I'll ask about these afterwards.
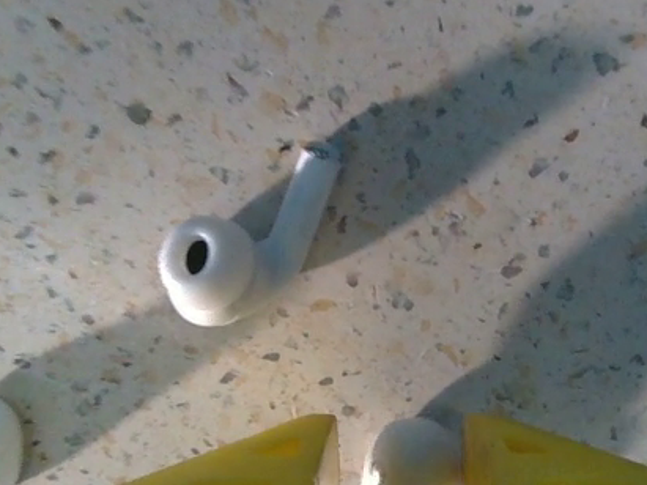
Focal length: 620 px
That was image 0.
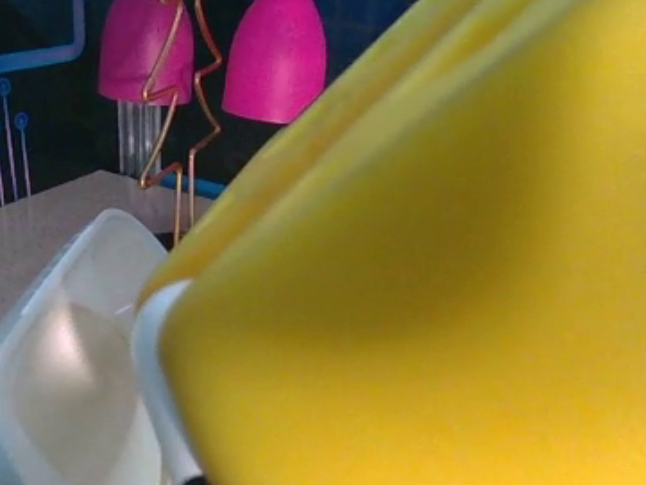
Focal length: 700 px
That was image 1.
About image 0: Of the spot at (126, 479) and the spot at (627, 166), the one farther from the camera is the spot at (126, 479).
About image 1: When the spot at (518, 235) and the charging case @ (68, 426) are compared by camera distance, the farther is the charging case @ (68, 426).
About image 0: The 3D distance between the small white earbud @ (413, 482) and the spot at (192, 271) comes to 1.9in.
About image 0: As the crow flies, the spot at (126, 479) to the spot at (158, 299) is 1.3in.
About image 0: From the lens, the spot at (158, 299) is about 4.1in away.
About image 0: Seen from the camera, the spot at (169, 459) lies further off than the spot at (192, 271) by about 1.2in.
